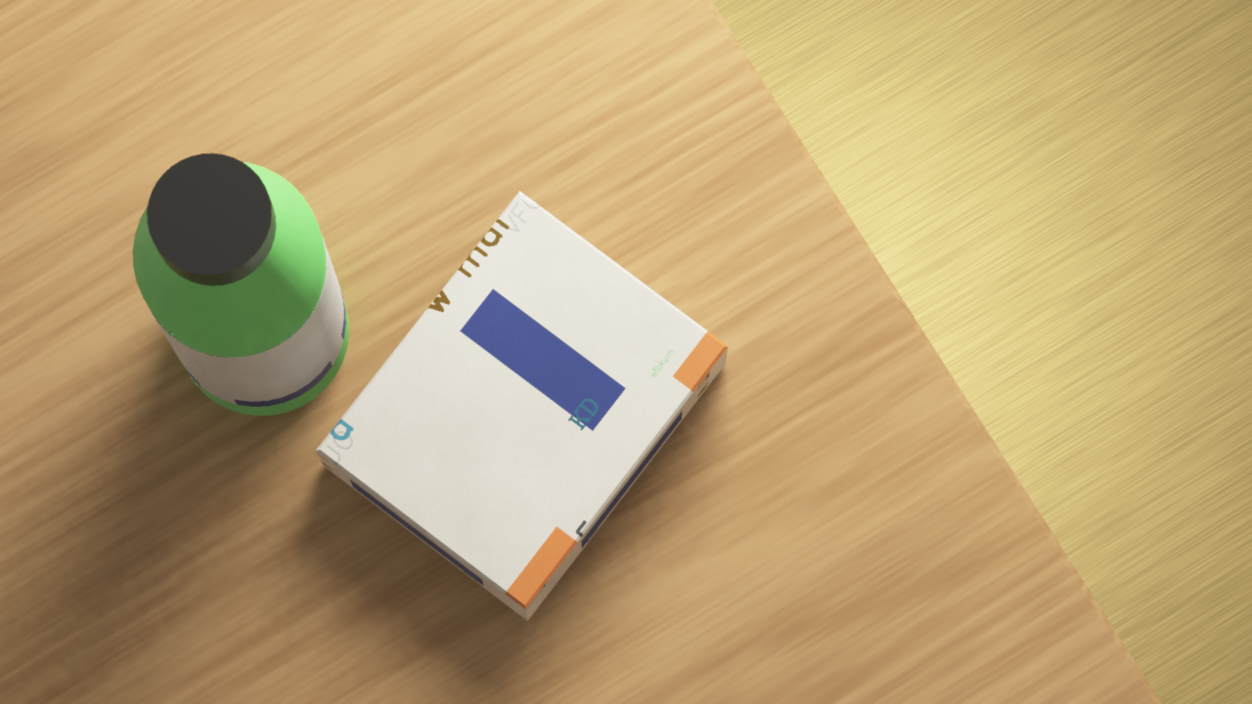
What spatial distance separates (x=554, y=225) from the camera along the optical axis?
1061 millimetres

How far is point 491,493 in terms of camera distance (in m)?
1.048

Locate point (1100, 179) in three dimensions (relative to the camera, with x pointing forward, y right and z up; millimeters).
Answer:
(1901, 231, 84)

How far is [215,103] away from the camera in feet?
3.594

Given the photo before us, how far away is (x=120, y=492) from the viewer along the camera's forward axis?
1.075 metres

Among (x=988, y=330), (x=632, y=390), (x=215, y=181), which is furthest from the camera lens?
(x=988, y=330)

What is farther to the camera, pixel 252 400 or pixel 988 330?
pixel 988 330

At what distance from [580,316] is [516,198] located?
0.037m

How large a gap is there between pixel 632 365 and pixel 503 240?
0.049 meters

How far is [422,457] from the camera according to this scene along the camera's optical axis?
1049 millimetres

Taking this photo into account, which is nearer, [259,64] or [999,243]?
[259,64]

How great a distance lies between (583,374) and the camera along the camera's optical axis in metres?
1.054

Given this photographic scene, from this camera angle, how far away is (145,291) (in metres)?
0.977

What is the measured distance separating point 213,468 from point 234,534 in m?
0.019

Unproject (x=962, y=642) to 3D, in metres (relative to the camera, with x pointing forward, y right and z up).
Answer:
(1.068, 0.092, -0.080)

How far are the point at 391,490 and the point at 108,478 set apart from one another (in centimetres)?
8.4

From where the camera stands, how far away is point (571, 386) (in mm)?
1053

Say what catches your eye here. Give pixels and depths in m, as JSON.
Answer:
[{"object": "box", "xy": [522, 405], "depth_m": 1.052}]
